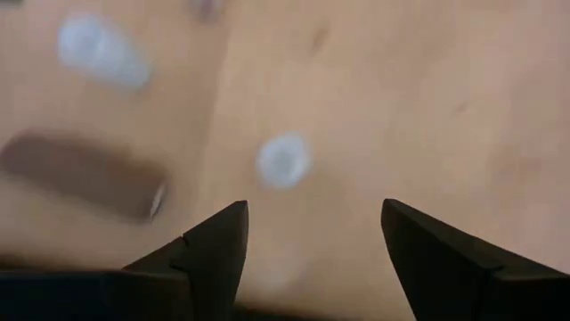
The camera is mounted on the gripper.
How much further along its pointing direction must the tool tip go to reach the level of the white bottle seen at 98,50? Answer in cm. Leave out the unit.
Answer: 15.3
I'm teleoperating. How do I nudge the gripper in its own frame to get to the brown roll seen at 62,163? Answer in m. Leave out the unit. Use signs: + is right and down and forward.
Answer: -0.195, 0.028, 0.122
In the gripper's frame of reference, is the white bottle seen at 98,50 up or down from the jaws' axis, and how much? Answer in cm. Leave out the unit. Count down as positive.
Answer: -5.9
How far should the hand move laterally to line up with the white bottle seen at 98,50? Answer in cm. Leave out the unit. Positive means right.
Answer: -16.5
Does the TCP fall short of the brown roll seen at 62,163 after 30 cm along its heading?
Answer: no
